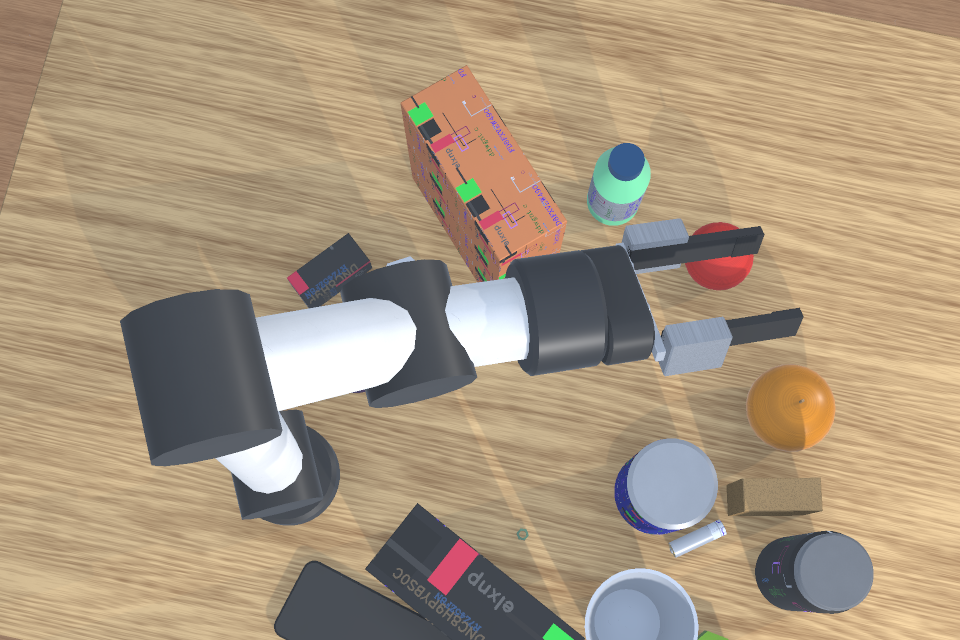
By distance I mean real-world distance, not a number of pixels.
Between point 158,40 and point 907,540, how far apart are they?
2.744 ft

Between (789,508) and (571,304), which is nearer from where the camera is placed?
(571,304)

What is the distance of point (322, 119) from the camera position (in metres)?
1.222

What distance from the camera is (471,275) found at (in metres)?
1.191

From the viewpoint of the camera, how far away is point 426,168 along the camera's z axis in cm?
108.7

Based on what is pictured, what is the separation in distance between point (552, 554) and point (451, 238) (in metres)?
0.301

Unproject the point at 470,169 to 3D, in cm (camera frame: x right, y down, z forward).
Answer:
(-0.7, -11.8, 100.8)

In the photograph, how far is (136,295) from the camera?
1187 mm

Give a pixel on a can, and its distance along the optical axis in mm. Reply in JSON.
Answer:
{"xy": [666, 487], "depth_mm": 1042}

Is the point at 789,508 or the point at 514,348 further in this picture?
the point at 789,508

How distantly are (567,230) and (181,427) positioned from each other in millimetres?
635

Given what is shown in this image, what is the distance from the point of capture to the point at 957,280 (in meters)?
1.190

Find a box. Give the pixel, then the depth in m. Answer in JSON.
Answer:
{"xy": [460, 586], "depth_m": 0.932}

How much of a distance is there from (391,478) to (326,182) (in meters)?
0.284

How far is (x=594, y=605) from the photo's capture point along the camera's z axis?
106.1cm

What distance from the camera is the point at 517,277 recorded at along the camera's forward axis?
79.0cm

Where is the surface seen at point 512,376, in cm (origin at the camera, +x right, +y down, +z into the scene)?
(3.0, 5.1, 117.2)

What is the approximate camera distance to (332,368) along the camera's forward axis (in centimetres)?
70.1

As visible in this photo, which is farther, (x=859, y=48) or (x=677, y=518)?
(x=859, y=48)
